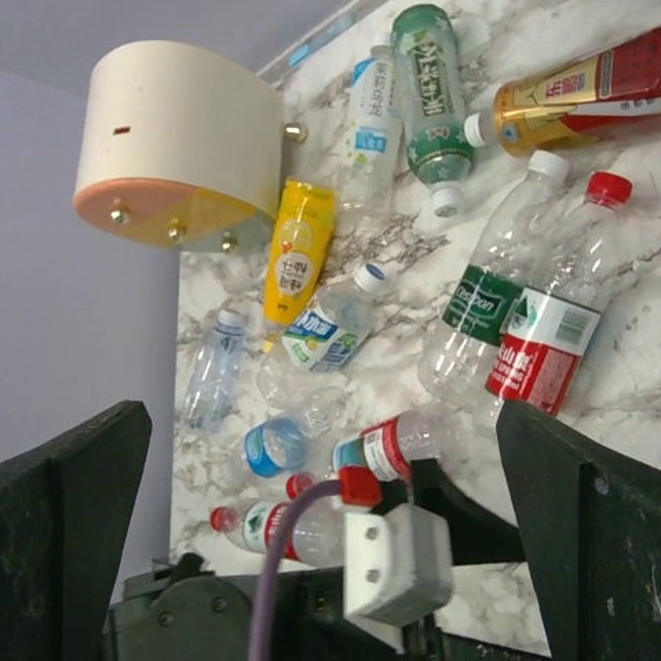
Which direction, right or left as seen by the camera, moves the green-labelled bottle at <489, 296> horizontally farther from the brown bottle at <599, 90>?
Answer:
left
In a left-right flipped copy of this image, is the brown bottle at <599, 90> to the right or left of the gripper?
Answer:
left
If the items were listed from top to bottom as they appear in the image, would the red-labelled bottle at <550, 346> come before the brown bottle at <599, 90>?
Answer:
no
